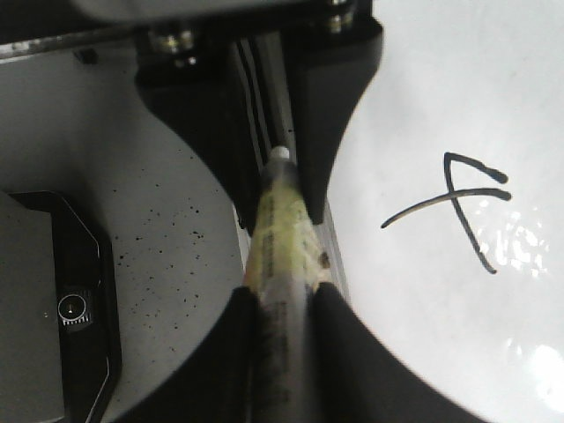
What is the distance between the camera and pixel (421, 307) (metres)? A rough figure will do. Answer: 0.25
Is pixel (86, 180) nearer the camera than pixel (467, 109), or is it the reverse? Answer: pixel (467, 109)
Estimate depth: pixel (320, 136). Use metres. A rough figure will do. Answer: 0.12
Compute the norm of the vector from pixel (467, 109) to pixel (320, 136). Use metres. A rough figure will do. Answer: 0.15
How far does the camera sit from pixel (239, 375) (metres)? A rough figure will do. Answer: 0.07
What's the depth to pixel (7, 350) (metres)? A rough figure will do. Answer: 0.61
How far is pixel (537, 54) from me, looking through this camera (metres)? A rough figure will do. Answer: 0.22
